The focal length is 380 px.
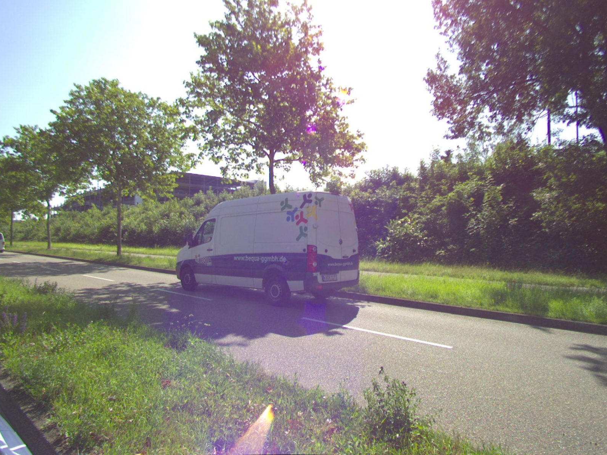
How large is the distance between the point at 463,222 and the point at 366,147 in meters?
11.3

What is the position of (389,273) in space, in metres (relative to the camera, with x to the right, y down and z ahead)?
(1.96, 1.03, 8.81)

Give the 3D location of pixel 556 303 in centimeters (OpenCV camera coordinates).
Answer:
(511, 149, 790)

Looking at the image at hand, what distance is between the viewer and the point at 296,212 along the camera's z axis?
8.56 m

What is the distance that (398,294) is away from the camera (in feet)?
33.0

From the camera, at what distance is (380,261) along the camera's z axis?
28.0 feet

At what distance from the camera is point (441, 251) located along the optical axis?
2155 cm

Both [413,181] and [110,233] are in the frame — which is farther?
[110,233]

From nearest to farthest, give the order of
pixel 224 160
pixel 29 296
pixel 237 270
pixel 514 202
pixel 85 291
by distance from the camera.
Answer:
pixel 29 296 → pixel 237 270 → pixel 85 291 → pixel 224 160 → pixel 514 202

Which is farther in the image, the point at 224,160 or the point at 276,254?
the point at 224,160

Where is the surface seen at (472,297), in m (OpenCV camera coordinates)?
(3.96, 1.60, 9.09)

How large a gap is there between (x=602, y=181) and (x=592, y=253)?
3.34m

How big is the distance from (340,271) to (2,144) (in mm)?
37285

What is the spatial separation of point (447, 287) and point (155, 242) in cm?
3694

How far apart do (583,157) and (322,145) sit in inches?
451

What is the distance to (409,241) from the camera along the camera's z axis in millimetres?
21920

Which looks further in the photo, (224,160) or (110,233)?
(110,233)

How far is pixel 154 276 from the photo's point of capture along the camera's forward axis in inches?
616

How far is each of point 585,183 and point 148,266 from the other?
19.1 m

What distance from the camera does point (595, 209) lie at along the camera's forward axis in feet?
53.8

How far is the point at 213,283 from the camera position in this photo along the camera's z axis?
10387mm

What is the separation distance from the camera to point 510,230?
20191mm

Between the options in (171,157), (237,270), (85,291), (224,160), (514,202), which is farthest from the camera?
(171,157)
